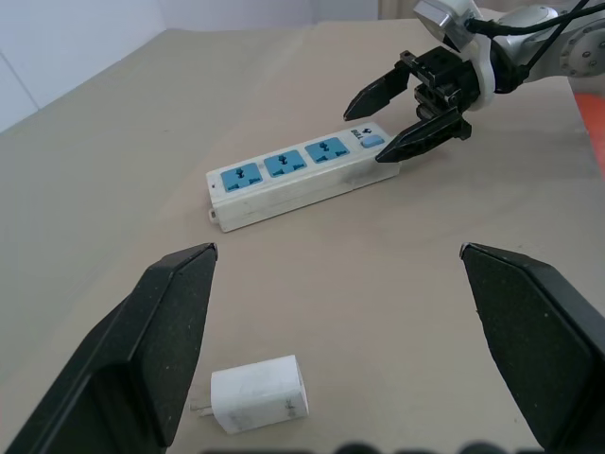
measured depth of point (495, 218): 0.308 m
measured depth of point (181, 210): 0.374 m
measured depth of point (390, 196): 0.347 m
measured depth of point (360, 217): 0.332 m
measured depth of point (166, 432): 0.068 m
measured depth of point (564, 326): 0.063 m
